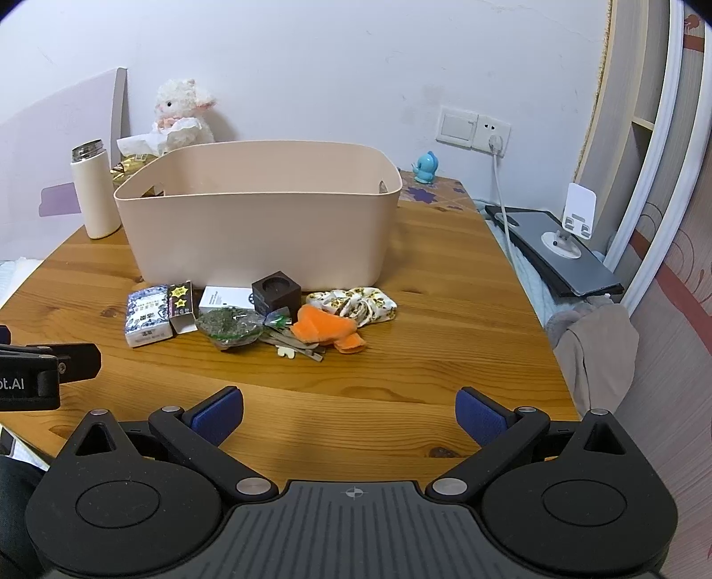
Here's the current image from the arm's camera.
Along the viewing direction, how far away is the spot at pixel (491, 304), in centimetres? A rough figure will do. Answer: ~36 cm
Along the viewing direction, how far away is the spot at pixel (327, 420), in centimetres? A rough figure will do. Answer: ~24 cm
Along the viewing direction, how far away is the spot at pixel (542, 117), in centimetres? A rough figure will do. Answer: ~59 cm
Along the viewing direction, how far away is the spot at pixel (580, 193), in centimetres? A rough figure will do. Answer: ~52 cm
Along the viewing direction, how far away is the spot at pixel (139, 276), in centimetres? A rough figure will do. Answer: ~34 cm
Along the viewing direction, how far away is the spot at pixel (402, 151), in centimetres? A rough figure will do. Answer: ~69 cm
